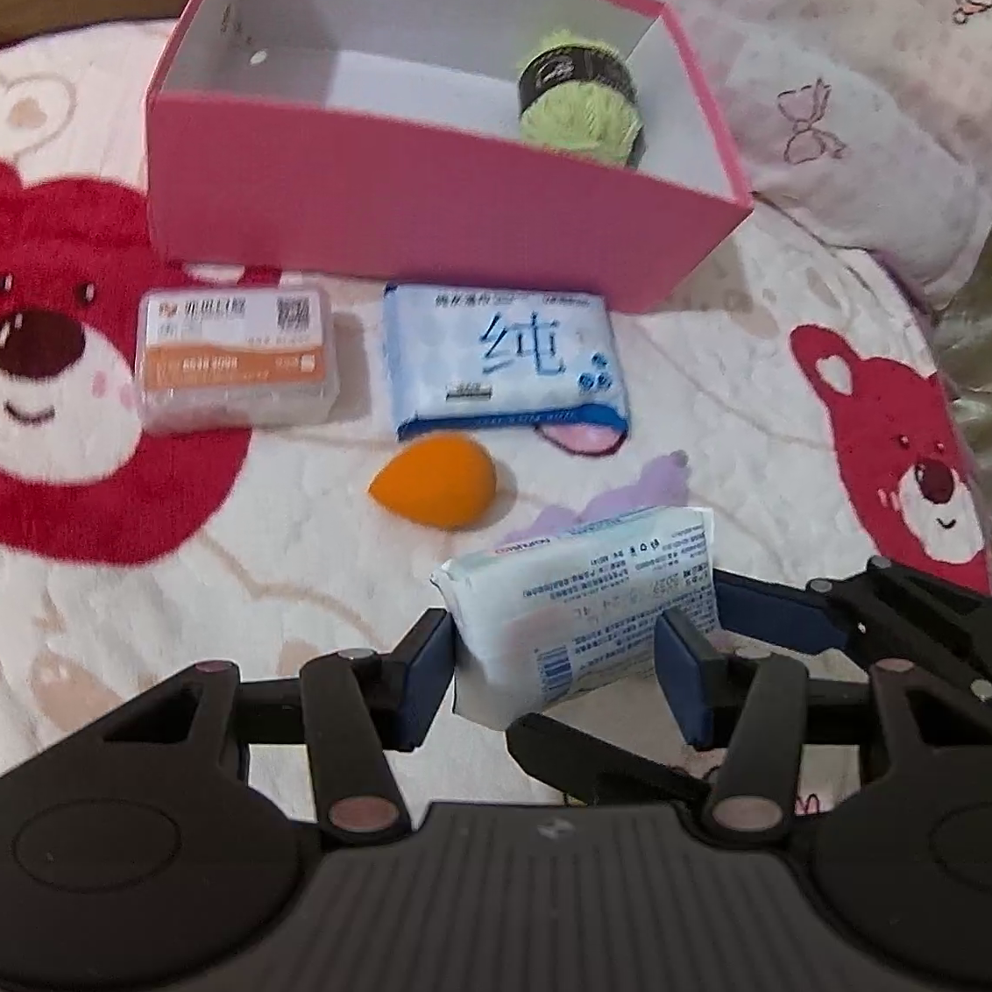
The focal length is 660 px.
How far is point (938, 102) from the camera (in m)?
0.407
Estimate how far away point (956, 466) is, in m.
0.455
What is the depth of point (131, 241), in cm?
26.4
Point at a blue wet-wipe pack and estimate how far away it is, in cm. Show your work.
Location: (506, 361)
Opposite edges: (385, 361), (621, 372)
Size in the image = sqrt((621 - 385)^2 + (372 - 361)^2) = 236 px
Physical size ≈ 11.5 cm
Depth = focal length * physical size / size in the image = 660 * 11.5 / 236 = 32.2 cm
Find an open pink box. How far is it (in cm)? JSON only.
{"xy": [405, 168], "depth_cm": 24.4}
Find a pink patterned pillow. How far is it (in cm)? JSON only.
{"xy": [878, 107], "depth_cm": 41.5}
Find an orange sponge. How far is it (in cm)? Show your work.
Location: (435, 484)
Opposite edges: (397, 453), (488, 514)
Size in the image = sqrt((488 - 397)^2 + (514 - 453)^2) = 110 px
Physical size ≈ 4.6 cm
Depth = focal length * physical size / size in the image = 660 * 4.6 / 110 = 27.6 cm
